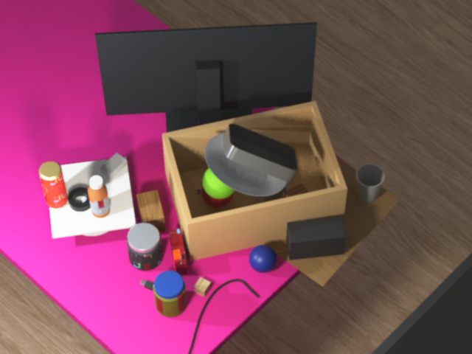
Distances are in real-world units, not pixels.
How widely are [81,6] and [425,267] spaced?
1228mm

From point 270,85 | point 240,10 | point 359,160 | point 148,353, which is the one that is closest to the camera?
point 148,353

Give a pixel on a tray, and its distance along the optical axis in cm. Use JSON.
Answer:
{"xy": [260, 153], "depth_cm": 322.4}

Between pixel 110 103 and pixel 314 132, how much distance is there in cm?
50.3

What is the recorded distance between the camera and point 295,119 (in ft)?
10.865

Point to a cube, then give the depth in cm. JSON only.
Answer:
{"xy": [202, 287], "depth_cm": 317.3}

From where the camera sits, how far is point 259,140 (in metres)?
3.244

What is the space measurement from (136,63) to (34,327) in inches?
38.51

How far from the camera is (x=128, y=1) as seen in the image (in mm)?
3683

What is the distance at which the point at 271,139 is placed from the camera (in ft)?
10.644

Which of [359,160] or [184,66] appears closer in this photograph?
[184,66]

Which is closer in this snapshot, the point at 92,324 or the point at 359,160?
the point at 92,324

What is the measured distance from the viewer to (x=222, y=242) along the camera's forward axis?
3.208 m

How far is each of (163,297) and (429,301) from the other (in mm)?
616

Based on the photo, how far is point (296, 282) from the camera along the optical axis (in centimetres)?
389.8

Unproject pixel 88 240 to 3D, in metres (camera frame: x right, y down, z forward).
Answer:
(-0.354, 0.153, 3.276)

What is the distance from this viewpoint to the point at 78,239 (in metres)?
3.278

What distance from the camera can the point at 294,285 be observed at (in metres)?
3.894

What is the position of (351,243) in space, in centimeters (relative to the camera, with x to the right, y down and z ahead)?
(27.7, 16.0, 326.8)
